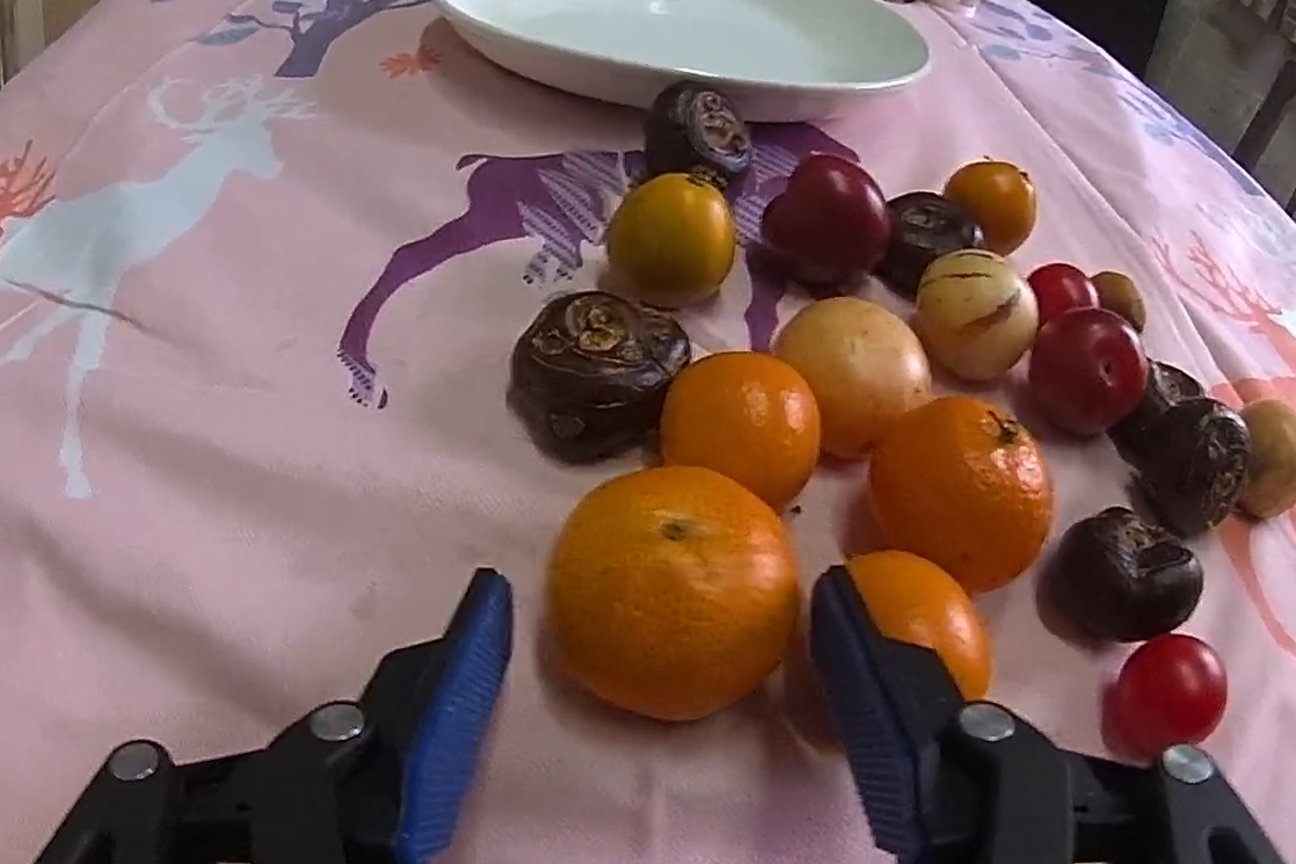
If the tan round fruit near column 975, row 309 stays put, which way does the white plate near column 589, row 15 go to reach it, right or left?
Right.
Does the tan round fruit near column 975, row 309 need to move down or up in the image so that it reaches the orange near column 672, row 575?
Down.
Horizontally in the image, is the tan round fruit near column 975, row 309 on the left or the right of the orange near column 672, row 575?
Right.
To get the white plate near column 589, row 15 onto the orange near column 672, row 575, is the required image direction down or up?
Down.
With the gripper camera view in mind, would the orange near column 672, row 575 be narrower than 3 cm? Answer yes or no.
No.
